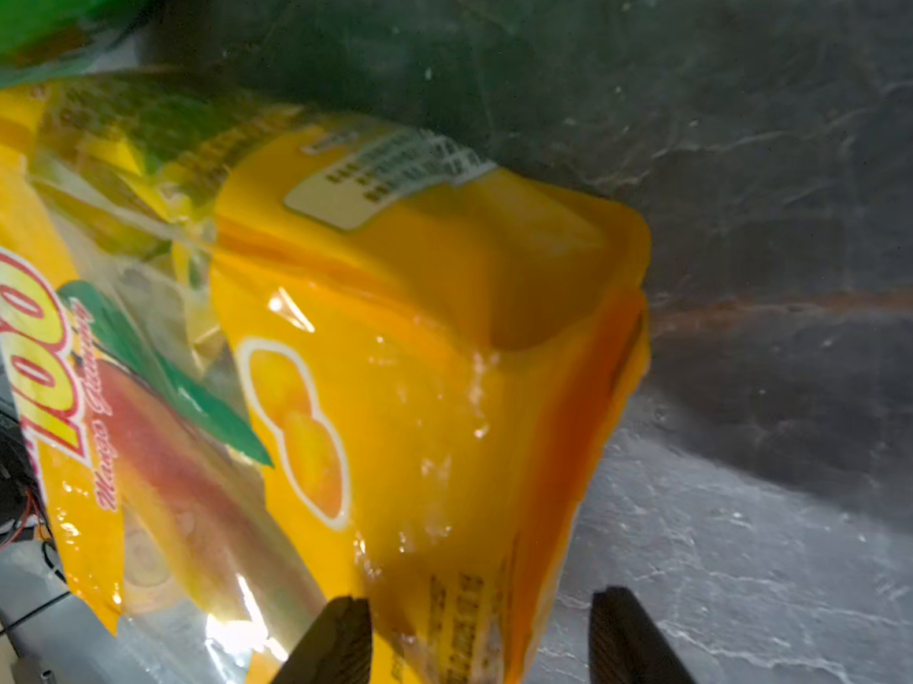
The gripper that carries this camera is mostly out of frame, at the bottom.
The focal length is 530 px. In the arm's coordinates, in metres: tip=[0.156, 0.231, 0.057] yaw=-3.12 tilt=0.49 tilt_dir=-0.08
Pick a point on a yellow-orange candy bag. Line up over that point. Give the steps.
Yellow-orange candy bag: at (326, 345)
Going straight down, the gripper lands at: (483, 639)
Gap right in the image ≈ -0.023 m
Gap up in the image ≈ 0.053 m
Image right, in the arm's axes = (cos(yaw), sin(yaw)) = (cos(-3.12), sin(-3.12)) = (-1.000, -0.022)
Image up, in the arm's axes = (-sin(yaw), cos(yaw)) = (0.022, -1.000)
Move = gap right × image right + gap up × image up = -0.023 × (-1.000, -0.022) + 0.053 × (0.022, -1.000) = (0.024, -0.052) m
Target = tip + move = (0.156, 0.231) + (0.024, -0.052) = (0.180, 0.179) m
Distance to move = √(0.024² + (-0.052)²) = 0.057 m
Lined up before moving (within 0.02 m)? 0.057 ≥ 0.02, so no
